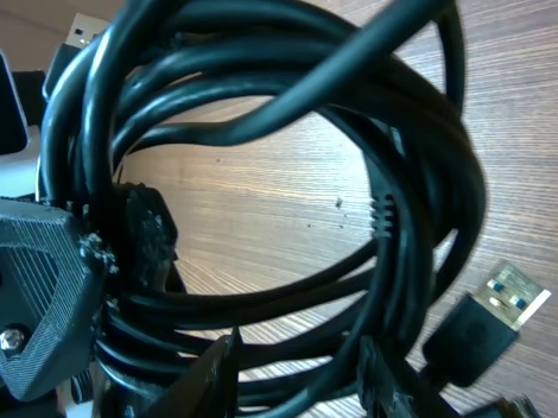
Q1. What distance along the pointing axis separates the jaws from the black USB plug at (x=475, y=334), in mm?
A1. 6 mm.

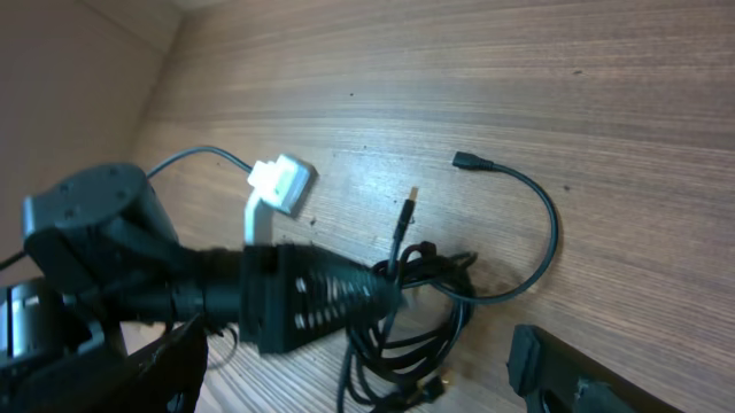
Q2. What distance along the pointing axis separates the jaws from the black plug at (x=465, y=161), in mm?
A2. 285 mm.

